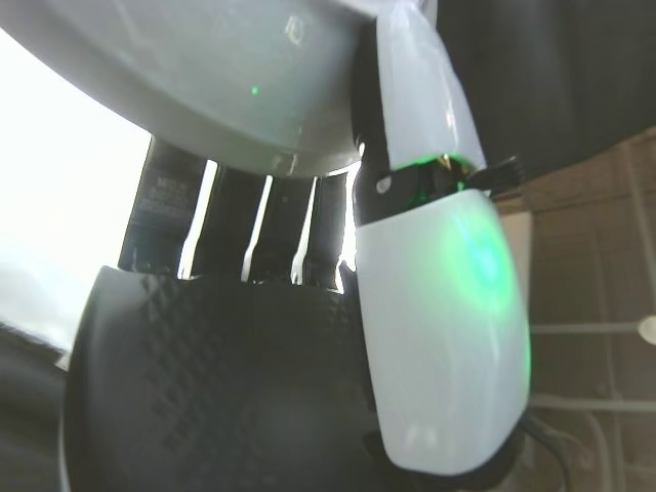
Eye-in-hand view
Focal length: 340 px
* **pixel 617,79 depth value:** 78.5 cm.
* **pixel 504,67 z-depth:** 82.2 cm.
* **distance from camera to pixel 609,71:** 77.8 cm.
* **distance camera to pixel 506,68:** 82.2 cm.
* **distance between pixel 506,68 and pixel 599,45:** 19.9 cm.
* **pixel 599,45 depth value:** 75.4 cm.
